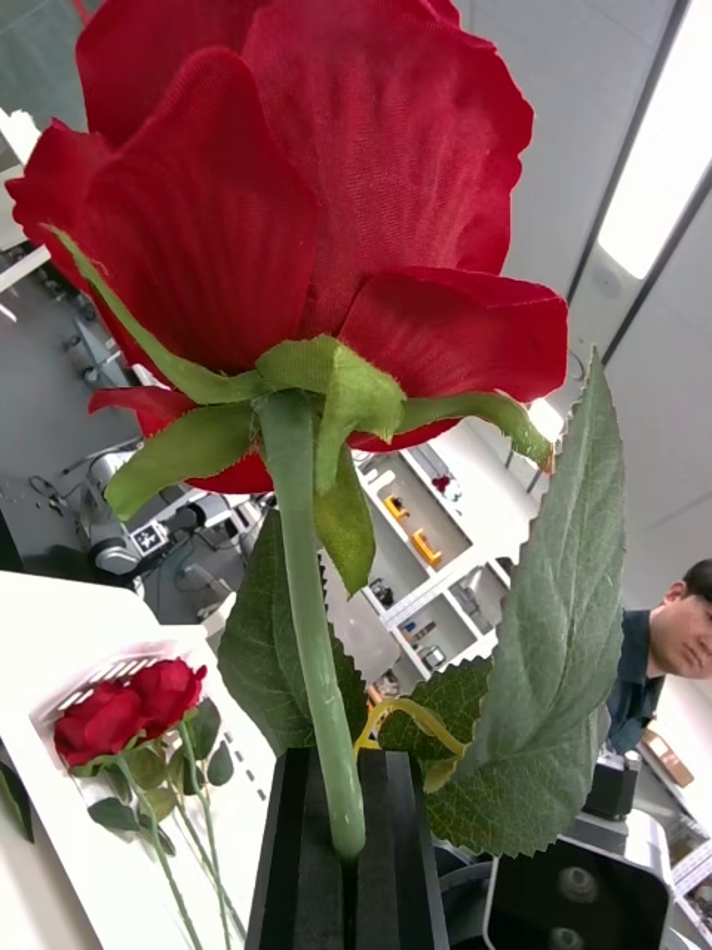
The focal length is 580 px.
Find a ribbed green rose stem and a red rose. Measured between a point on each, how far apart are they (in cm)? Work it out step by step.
Ribbed green rose stem: pixel (288, 437), depth: about 10.1 cm
Red rose: pixel (110, 717), depth: about 52.4 cm
Difference across the image: about 30.8 cm
Depth difference = 52.4 - 10.1 = 42.3 cm
Straight-line distance = sqrt(difference across the image^2 + depth difference^2) = sqrt(30.8^2 + 42.3^2) = 52.3 cm
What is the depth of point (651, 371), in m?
3.214
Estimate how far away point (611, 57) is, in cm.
228.8
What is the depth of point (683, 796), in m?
4.438
